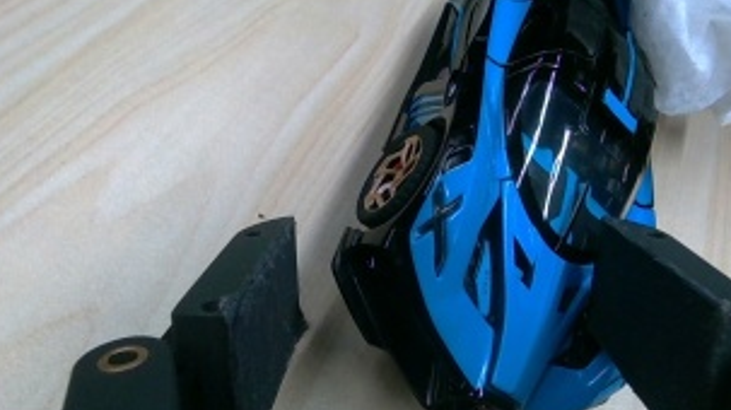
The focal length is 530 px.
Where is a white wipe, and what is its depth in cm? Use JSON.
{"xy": [715, 49], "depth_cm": 13.0}
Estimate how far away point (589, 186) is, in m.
0.091
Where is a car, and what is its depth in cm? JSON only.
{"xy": [512, 165], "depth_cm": 8.6}
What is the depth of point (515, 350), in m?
0.081
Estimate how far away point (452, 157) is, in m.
0.085
